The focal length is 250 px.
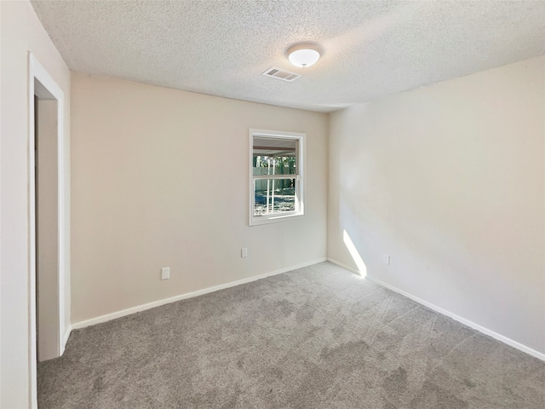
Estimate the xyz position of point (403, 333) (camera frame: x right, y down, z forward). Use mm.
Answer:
(1212, 1196, 2357)

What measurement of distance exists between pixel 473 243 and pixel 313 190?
84.3 inches

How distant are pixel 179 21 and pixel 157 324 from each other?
2.55 m

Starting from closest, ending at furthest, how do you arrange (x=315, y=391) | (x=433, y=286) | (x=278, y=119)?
1. (x=315, y=391)
2. (x=433, y=286)
3. (x=278, y=119)

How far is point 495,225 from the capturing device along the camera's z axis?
2309 millimetres

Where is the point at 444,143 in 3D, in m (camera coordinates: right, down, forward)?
(1.78, -0.63, 2.62)

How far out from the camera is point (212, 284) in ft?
10.6

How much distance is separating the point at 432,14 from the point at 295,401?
255cm

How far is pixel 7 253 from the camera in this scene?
118cm

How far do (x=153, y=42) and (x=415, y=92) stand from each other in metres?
2.66

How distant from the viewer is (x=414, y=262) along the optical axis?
2.99 metres

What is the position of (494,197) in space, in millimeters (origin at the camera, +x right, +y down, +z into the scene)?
(2004, -65, 2297)

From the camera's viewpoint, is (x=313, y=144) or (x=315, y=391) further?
(x=313, y=144)

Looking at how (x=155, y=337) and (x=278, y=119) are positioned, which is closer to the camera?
(x=155, y=337)

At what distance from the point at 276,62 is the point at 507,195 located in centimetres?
232

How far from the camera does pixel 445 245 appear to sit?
268 cm

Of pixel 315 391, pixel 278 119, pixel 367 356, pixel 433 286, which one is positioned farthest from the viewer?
pixel 278 119

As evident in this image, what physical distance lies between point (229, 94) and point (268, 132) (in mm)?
745

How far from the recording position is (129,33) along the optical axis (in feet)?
5.74

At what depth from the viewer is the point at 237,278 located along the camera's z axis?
3.40 metres

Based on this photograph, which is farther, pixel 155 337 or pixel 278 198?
pixel 278 198

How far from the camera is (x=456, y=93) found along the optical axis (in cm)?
250

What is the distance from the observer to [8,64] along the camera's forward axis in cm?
119
